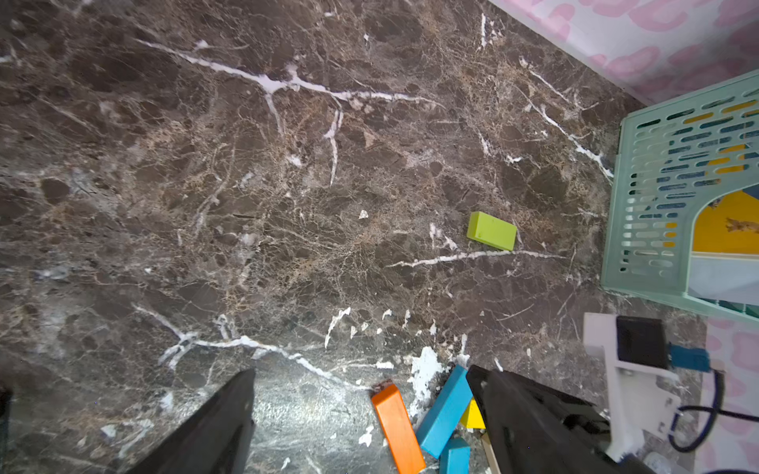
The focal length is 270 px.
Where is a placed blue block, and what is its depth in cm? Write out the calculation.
Pixel: (444, 415)
Opposite edges: (433, 404), (460, 418)
Apparent size = sqrt((460 - 433)^2 + (418 - 404)^2) = 30 px
True size ≈ 3.4 cm
Distance = focal length * true size / apparent size = 270 * 3.4 / 30 = 30.6 cm
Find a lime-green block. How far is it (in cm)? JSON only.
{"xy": [491, 231], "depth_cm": 31.4}
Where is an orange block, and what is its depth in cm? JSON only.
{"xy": [388, 402], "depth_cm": 27.3}
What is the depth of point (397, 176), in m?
0.291
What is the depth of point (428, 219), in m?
0.304
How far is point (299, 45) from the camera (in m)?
0.256
